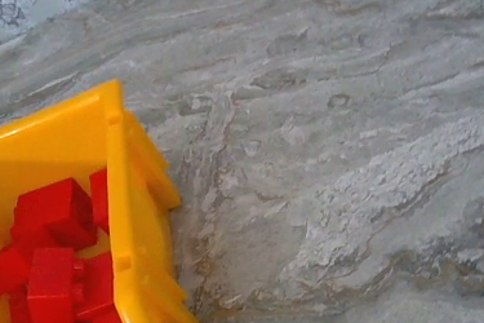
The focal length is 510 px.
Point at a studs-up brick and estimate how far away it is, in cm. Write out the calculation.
Location: (58, 208)
Edge pixels: (54, 236), (61, 181)
Apparent span = √((61 - 54)² + (236 - 181)²) = 55 px
Actual span ≈ 3.4 cm
Depth = focal length × actual span / apparent span = 510 × 3.4 / 55 = 31.5 cm
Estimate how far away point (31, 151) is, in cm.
28.5
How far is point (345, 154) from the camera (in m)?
0.296
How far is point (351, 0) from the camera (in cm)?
37.3
